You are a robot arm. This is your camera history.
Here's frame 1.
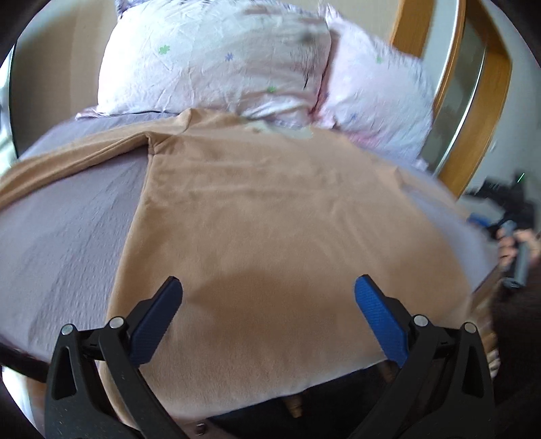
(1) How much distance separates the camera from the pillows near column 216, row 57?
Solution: 11.7 in.
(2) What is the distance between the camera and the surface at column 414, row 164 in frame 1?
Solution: 23.5 in.
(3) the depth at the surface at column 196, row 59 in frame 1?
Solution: 11.3 in.
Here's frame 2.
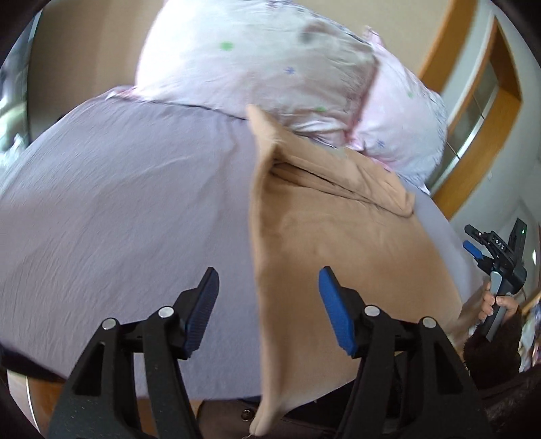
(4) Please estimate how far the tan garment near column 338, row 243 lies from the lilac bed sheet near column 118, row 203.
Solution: 9.3 in.
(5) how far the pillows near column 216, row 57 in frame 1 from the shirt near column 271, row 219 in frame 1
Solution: 13.6 in.
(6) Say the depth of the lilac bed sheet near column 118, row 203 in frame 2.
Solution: 6.2 in.
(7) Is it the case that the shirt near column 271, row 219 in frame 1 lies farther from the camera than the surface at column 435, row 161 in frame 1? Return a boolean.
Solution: False
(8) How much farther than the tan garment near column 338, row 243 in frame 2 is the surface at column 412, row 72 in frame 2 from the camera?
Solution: 9.1 in.
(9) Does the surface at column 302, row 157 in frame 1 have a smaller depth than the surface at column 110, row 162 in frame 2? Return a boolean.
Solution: False
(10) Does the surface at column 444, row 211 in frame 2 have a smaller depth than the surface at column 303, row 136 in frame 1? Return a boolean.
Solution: False
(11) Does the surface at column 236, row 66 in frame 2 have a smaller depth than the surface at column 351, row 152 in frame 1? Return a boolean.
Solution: True
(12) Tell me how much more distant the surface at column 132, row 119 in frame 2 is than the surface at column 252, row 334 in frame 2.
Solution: 5.2 in.
